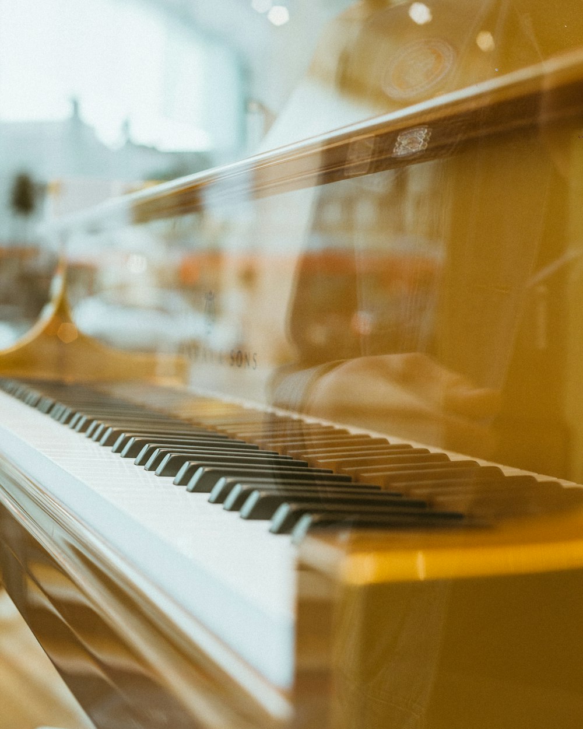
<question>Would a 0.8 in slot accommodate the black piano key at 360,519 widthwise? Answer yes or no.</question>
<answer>yes</answer>
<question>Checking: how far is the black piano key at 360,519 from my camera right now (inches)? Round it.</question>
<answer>Looks like 16 in.</answer>
